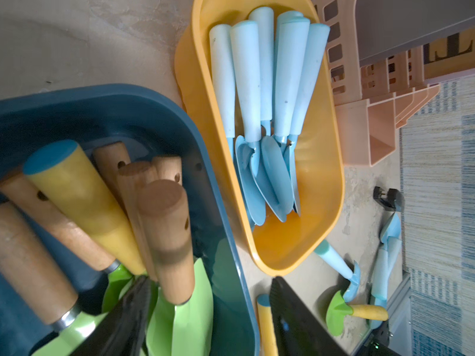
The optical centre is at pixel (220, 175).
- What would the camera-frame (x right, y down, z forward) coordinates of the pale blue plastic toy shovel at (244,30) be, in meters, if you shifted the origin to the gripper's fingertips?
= (0.027, -0.165, 0.075)
